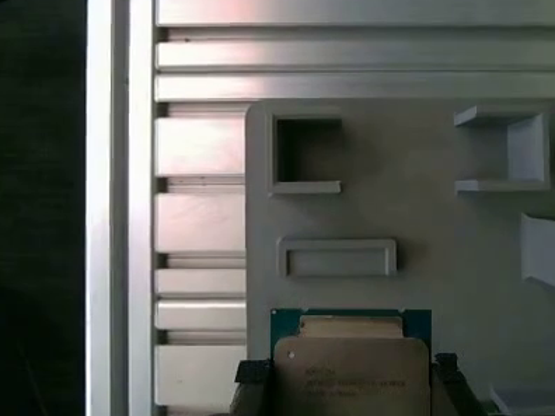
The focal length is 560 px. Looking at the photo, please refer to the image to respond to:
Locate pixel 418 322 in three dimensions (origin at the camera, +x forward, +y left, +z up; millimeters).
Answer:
(168, -43, -34)

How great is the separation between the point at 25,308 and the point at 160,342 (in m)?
1.00

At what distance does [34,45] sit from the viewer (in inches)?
46.33

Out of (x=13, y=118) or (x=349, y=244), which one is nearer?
(x=349, y=244)

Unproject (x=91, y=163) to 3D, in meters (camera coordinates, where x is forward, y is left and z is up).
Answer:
(0.301, 0.098, 0.024)

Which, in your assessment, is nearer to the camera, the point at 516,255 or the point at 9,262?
the point at 516,255

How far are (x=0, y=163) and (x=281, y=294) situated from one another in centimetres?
107.9

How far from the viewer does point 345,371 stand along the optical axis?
0.15 meters

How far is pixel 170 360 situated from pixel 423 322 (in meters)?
0.17

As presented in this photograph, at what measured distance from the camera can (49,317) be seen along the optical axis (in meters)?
1.19

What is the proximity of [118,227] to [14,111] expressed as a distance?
1.02 m

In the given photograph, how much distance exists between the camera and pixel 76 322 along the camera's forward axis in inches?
46.80

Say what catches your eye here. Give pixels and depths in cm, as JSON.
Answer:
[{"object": "cpu", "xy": [351, 397], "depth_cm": 15.4}, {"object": "grey fixture", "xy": [460, 244], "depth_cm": 28.1}]

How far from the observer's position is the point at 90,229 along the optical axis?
0.992ft

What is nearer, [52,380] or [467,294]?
[467,294]

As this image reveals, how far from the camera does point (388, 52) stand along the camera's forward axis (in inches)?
11.29

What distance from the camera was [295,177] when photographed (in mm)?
286

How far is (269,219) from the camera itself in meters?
0.29
